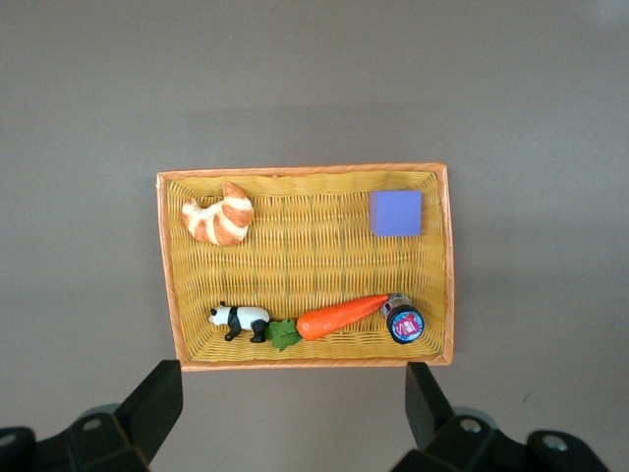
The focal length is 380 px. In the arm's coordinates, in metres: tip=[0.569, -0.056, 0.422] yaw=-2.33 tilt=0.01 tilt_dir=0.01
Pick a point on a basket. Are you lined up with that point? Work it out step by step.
Basket: at (309, 255)
Spot straight below the gripper: (314, 259)
Offset right in the picture ≈ -0.008 m
Offset up in the picture ≈ 0.007 m
Picture right, in the arm's axes = (cos(yaw), sin(yaw)) = (cos(-2.33), sin(-2.33)) = (-0.688, -0.725)
Picture up, in the arm's axes = (-sin(yaw), cos(yaw)) = (0.725, -0.688)
Move = offset right × picture right + offset up × picture up = -0.008 × (-0.688, -0.725) + 0.007 × (0.725, -0.688) = (0.011, 0.001) m
Goal = tip + move = (0.569, -0.056) + (0.011, 0.001) = (0.580, -0.055) m
Length of the move = √(0.011² + 0.001²) = 0.011 m
Lined up (within 0.02 m)? 0.011 < 0.02, so yes
